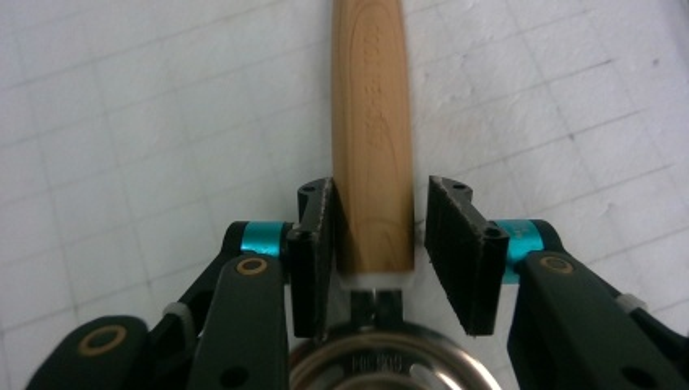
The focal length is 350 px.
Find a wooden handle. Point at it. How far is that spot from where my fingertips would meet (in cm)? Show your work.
Where the fingertips would meet: pixel (372, 214), depth ≈ 11.2 cm
Wooden handle: pixel (371, 134), depth ≈ 9.0 cm
Ahead = object depth - fingertip depth = 9.0 - 11.2 = -2.2 cm
Right of the fingertips ≈ -0.2 cm
Down from the fingertips ≈ -2.2 cm
Straight-line distance = √(ahead² + right² + down²) = √((-2.2)² + (-0.2)² + (-2.2)²) = 3.1 cm
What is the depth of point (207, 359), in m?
0.047
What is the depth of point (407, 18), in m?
0.122
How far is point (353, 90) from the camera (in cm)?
9.5
